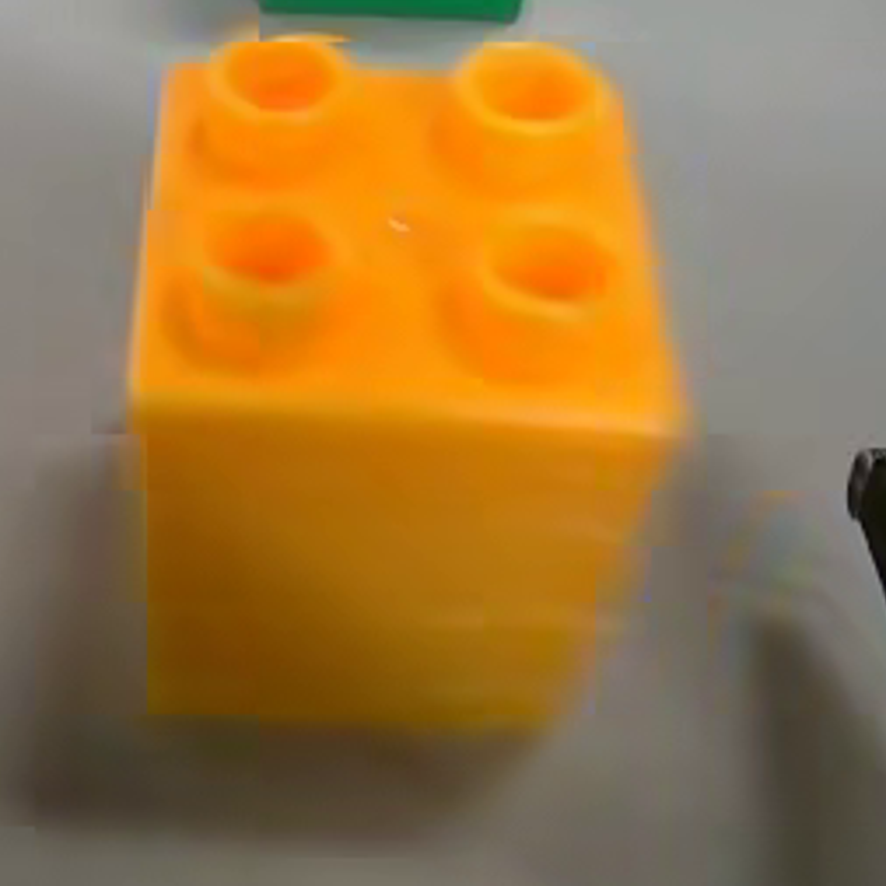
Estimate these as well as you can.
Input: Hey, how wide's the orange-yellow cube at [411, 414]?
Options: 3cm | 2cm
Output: 3cm
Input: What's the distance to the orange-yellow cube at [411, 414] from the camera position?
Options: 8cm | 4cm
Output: 8cm
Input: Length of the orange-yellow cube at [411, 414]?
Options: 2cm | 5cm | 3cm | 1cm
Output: 5cm
